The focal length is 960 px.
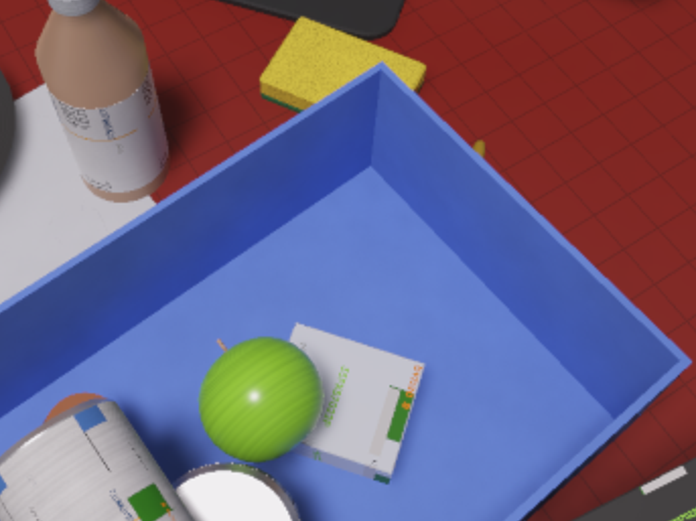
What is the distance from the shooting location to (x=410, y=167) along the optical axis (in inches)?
25.84

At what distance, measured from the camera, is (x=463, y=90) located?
75.2cm

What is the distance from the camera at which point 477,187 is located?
0.595m

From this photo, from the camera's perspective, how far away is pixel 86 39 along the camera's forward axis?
55.2cm

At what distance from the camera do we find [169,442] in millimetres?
614

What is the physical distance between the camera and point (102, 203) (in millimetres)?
692

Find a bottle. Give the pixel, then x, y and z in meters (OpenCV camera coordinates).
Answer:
(102, 88), at (-0.148, -0.104, 0.572)

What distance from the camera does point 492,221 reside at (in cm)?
60.7
